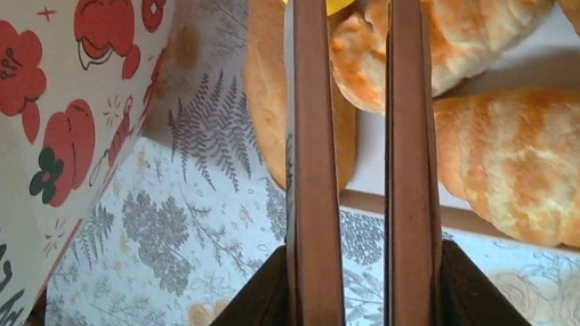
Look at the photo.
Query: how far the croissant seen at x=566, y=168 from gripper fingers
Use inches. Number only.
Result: 4
